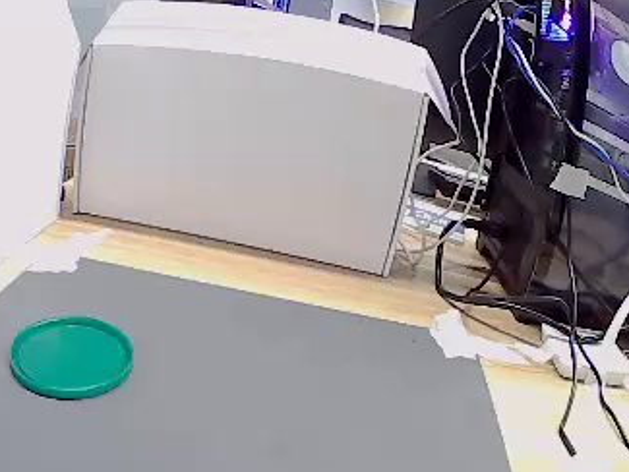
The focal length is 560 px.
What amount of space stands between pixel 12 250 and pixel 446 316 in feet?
1.334

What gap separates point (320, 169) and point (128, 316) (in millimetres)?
224

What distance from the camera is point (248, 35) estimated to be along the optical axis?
49.4 centimetres

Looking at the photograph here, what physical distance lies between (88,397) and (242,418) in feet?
0.308

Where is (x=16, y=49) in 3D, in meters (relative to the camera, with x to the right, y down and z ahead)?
(-0.243, -0.168, 0.365)

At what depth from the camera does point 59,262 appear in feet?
1.455

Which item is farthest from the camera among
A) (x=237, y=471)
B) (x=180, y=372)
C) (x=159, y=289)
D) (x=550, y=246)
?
(x=550, y=246)

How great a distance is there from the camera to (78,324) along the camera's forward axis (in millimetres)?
355

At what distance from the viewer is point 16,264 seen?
0.425 m

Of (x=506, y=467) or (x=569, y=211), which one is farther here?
(x=569, y=211)

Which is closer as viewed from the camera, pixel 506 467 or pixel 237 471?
pixel 237 471

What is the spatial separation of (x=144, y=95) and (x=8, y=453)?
0.371 m

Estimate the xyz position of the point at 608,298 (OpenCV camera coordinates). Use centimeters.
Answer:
(33.5, 5.8, 50.8)

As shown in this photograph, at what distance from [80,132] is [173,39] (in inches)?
5.52

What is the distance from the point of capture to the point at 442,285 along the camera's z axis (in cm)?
55.9

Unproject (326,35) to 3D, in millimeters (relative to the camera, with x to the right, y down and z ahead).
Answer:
(16, -201, 506)

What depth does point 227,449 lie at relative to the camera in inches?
11.07

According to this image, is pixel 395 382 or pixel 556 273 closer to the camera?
pixel 395 382

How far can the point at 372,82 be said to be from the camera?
47.5 cm

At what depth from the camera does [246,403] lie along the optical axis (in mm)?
324

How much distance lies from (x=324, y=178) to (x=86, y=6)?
4536 mm

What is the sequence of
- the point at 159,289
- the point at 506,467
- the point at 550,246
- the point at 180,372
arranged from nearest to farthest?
1. the point at 506,467
2. the point at 180,372
3. the point at 159,289
4. the point at 550,246

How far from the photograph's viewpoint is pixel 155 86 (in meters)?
0.496
